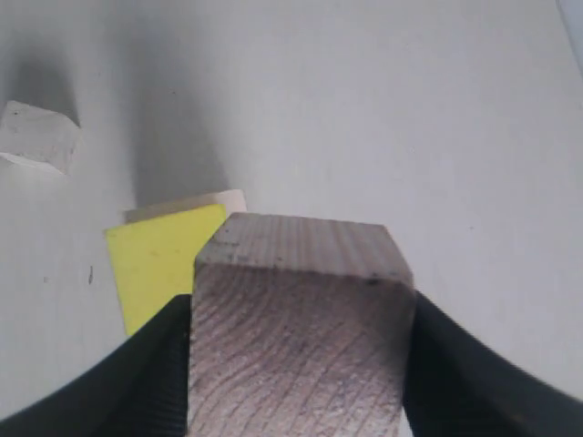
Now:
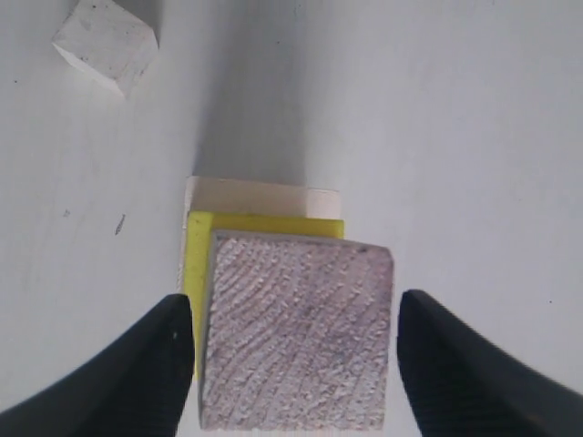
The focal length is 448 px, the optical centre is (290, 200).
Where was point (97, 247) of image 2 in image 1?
[77, 298]
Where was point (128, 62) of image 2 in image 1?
[55, 145]
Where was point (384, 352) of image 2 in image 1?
moved
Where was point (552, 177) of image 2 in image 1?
[436, 124]
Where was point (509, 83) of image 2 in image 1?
[374, 62]
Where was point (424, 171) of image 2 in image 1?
[327, 153]
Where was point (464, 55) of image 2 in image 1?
[329, 53]
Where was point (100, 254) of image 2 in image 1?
[82, 303]
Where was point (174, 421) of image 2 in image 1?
on the gripper
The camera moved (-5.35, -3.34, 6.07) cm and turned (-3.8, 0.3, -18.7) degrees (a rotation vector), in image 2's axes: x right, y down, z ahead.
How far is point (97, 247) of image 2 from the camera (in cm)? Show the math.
Same point in image 1: (77, 298)
Lens distortion: small
Without the rotation = (77, 298) rotated by (3.8, -0.3, 18.7) degrees = (60, 195)
Parallax in y = 195 - 247 = -52 px
Pixels from centre = 195 - 200 = -5 px
Depth = (focal length * move down - pixels from centre * move ahead) / parallax = (448 * (-3.34) - (-5) * 6.07) / (-52) = (-1496.32 - (-30.35)) / (-52) = -1465.97 / (-52) = 28.2 cm
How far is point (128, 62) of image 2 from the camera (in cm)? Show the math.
Same point in image 1: (55, 145)
Lens distortion: small
Without the rotation = (55, 145) rotated by (3.8, -0.3, 18.7) degrees = (84, 40)
Parallax in x = 84 - 128 = -44 px
Pixels from centre = 84 - 290 = -206 px
Depth = (focal length * move right - pixels from centre * move ahead) / parallax = (448 * (-5.35) - (-206) * 6.07) / (-44) = (-2396.8 - (-1250.42)) / (-44) = -1146.38 / (-44) = 26.1 cm
